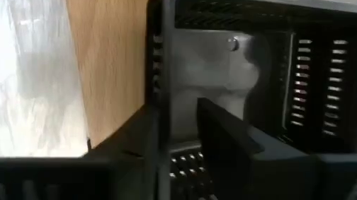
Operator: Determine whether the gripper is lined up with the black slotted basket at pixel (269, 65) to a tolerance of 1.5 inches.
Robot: no
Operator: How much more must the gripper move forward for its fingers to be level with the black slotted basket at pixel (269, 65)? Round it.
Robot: 4 inches
